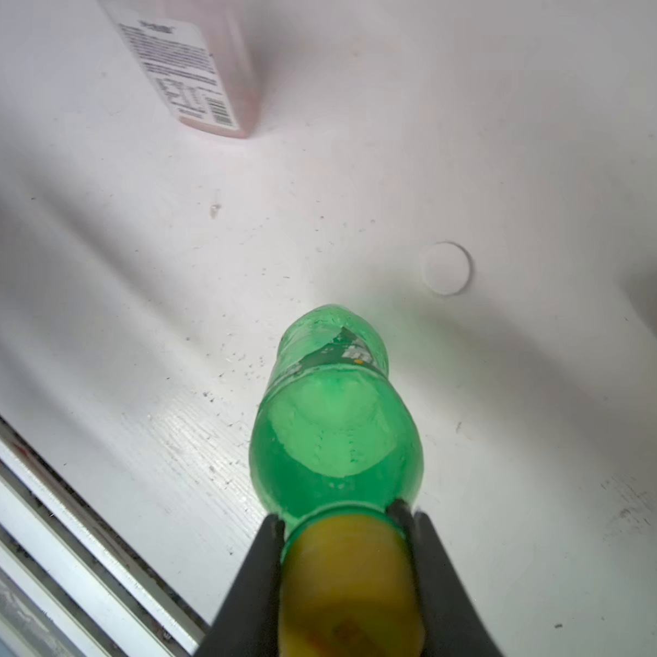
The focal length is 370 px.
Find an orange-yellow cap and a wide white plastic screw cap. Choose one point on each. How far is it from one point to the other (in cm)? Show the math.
Orange-yellow cap: at (350, 598), depth ≈ 6.8 cm
Wide white plastic screw cap: at (445, 258), depth ≈ 30.0 cm
Offset in the image plane ≈ 12.6 cm
Depth offset = 30.0 - 6.8 = 23.2 cm
Total distance = √(offset in the image plane² + depth offset²) = √(12.6² + 23.2²) = 26.4 cm
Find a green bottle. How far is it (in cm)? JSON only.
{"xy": [343, 537], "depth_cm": 7.6}
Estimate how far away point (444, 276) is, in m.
0.30
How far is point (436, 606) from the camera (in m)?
0.07
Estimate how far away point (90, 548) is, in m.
0.27
